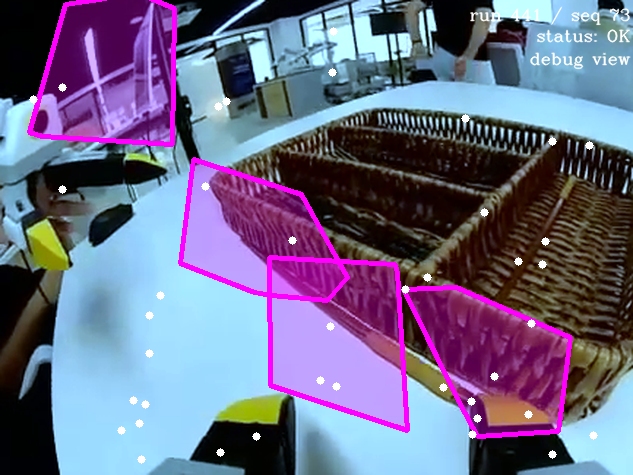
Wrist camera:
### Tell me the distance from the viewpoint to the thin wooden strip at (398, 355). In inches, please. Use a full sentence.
The distance between the lens and the thin wooden strip at (398, 355) is 5.5 inches.

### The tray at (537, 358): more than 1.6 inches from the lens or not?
yes

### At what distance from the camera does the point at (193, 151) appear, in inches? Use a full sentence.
The camera depth at the point at (193, 151) is 31.2 inches.

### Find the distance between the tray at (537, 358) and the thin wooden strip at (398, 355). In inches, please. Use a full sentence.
The distance of the tray at (537, 358) from the thin wooden strip at (398, 355) is about 2.8 inches.

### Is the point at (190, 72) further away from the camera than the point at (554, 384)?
yes

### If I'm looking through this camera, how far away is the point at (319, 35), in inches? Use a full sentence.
The distance between the lens and the point at (319, 35) is 201.1 inches.

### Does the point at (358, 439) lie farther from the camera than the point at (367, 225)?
no

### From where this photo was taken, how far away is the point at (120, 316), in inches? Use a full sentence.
The point at (120, 316) lies at roughly 9.5 inches from the camera.

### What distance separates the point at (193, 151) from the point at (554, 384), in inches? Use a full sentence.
The distance separating the point at (193, 151) and the point at (554, 384) is roughly 34.9 inches.

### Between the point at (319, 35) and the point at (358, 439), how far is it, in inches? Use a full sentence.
The real-world distance between the point at (358, 439) and the point at (319, 35) is approximately 251.9 inches.

